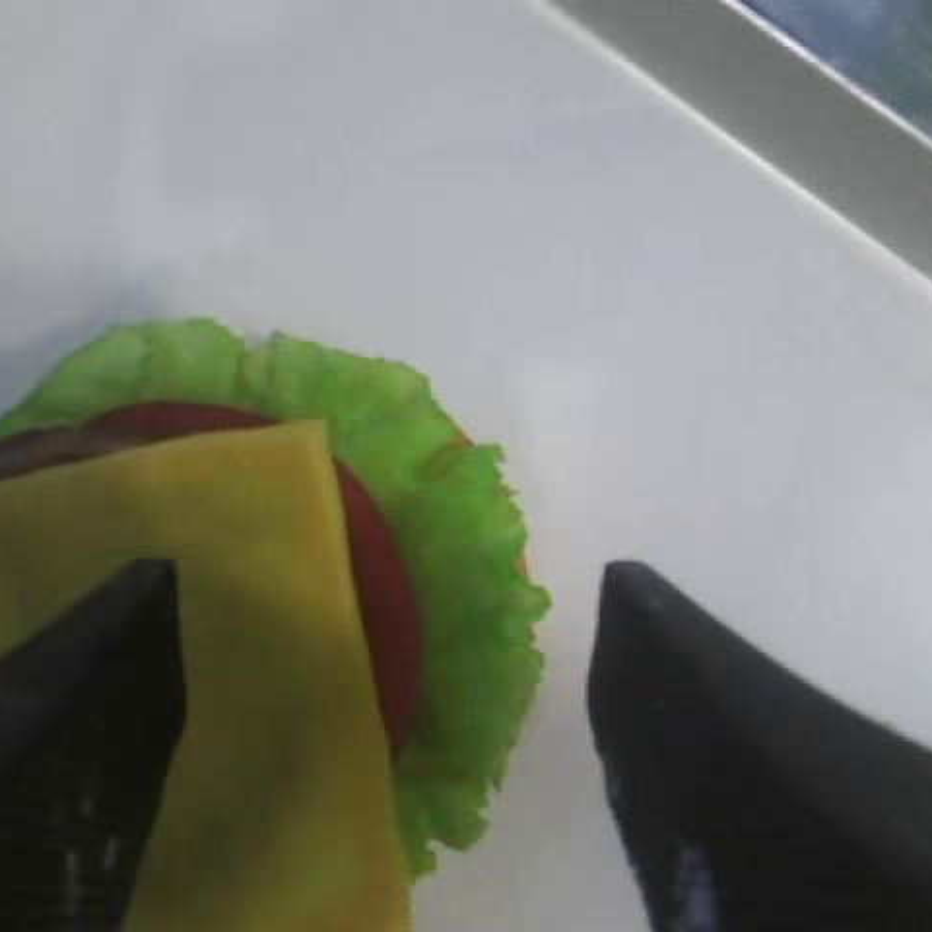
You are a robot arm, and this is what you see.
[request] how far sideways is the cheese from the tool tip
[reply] left by 1.7 centimeters
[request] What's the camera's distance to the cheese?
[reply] approx. 14.8 centimeters
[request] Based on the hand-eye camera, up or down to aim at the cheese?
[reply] down
